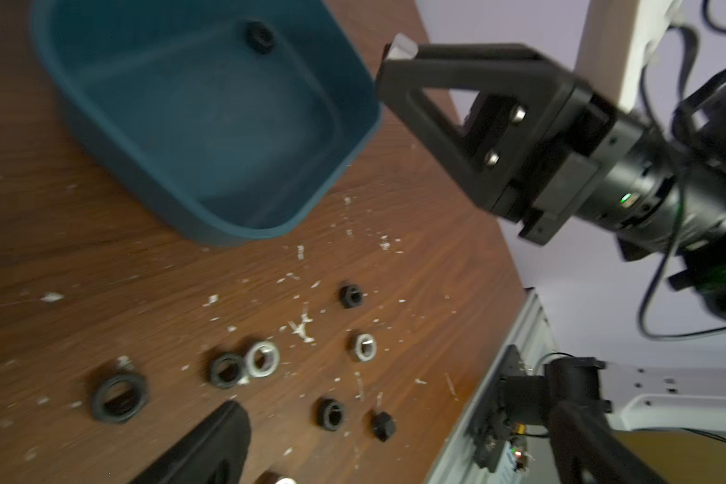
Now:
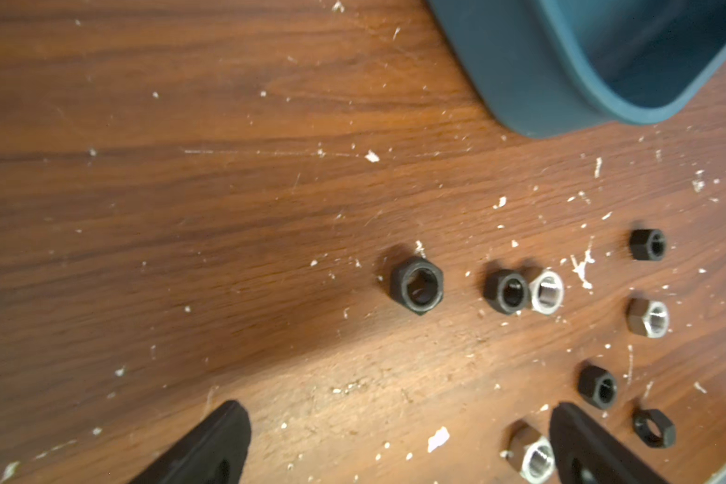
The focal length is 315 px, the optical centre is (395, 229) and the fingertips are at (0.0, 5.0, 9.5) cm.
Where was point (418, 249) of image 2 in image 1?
[122, 364]
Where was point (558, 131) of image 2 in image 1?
[234, 243]
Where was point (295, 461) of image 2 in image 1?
out of view
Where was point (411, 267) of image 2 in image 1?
[104, 385]
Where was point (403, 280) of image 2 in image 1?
[97, 400]
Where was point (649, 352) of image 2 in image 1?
[373, 371]
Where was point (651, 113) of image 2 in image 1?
[273, 230]
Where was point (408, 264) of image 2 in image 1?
[103, 383]
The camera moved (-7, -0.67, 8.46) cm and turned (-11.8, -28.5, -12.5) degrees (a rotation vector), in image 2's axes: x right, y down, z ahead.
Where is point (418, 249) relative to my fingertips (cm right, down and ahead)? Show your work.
Same point in image 1: (122, 364)
Lens distortion: small
Without the rotation = (122, 364) rotated by (11.8, 28.5, 12.5) degrees = (321, 240)
Shift in x = 321 - 418 = -97 px
Pixels from centre = 321 - 395 = -74 px
Depth = (focal length · move right - pixels from centre · move ahead) / shift = (315 · (-7) - (-74) · 8.46) / (-97) = (-2205 - (-626.04)) / (-97) = -1578.96 / (-97) = 16.3 cm
Right of the camera = (x - centre x) · depth / focal length = (418 - 395) · 16.3 / 315 = 1.2 cm
Down from the camera = (y - centre y) · depth / focal length = (249 - 229) · 16.3 / 315 = 1.0 cm
Offset = (right, down, depth) - fingertips = (1.2, 1.0, 16.3) - (0.0, 5.0, 9.5) = (1.2, -4.0, 6.8) cm
Would the fingertips close on that exact spot? no
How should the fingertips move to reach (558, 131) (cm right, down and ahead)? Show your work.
Same point in image 1: (234, 243)
Lens distortion: small
Without the rotation = (234, 243) rotated by (11.8, 28.5, 12.5) degrees = (408, 163)
Shift in x = 408 - 558 = -150 px
Pixels from centre = 408 - 395 = 13 px
Depth = (focal length · move right - pixels from centre · move ahead) / shift = (315 · (-7) - 13 · 8.46) / (-150) = (-2205 - 109.98) / (-150) = -2314.98 / (-150) = 15.4 cm
Right of the camera ≈ 8.0 cm
Down from the camera ≈ -4.5 cm
Offset = (right, down, depth) - fingertips = (8.0, -4.5, 15.4) - (0.0, 5.0, 9.5) = (8.0, -9.5, 5.9) cm
Would the fingertips close on that exact spot? no
